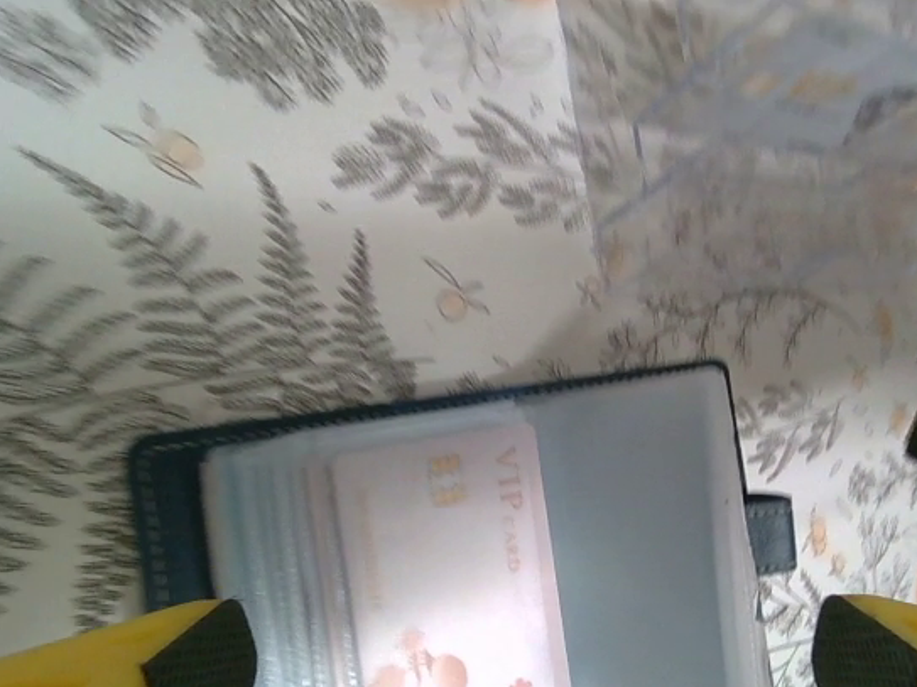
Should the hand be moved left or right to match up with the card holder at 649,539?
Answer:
right
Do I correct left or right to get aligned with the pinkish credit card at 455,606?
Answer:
left
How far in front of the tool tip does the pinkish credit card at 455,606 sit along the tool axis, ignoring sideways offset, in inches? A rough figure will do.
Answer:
2
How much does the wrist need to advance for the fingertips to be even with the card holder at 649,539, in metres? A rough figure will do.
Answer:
0.06
